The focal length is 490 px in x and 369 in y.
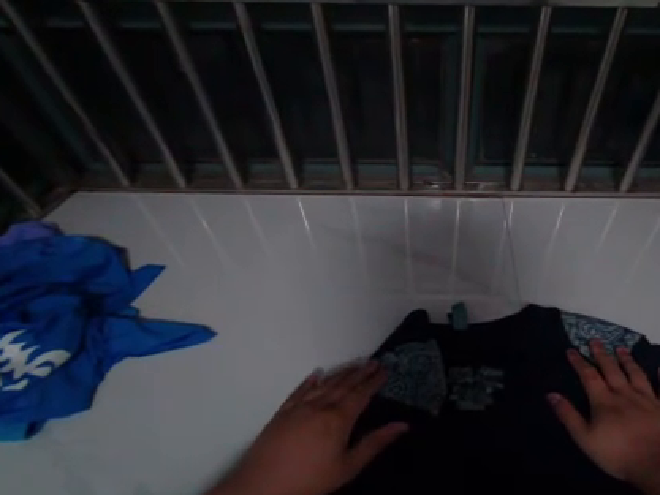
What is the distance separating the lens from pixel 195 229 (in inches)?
44.61

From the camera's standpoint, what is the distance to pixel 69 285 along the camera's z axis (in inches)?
28.86

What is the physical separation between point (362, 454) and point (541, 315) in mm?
296

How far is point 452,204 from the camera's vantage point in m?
0.93

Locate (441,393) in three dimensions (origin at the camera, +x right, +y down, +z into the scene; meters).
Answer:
(0.125, 0.214, 0.549)

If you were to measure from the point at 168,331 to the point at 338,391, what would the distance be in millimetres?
278

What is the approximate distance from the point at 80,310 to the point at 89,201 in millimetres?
483

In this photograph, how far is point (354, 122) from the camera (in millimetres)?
946

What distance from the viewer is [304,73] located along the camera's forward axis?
2.940ft

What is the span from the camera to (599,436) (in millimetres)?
461

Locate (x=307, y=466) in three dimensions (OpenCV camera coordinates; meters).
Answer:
(-0.014, 0.237, 0.439)

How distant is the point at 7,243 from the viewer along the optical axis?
866 mm

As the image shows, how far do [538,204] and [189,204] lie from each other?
69.0 cm

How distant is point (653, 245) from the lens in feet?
2.94

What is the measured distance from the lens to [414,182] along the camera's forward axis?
0.91 meters

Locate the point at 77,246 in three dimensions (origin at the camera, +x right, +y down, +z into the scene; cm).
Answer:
(-36.3, -0.5, 84.7)
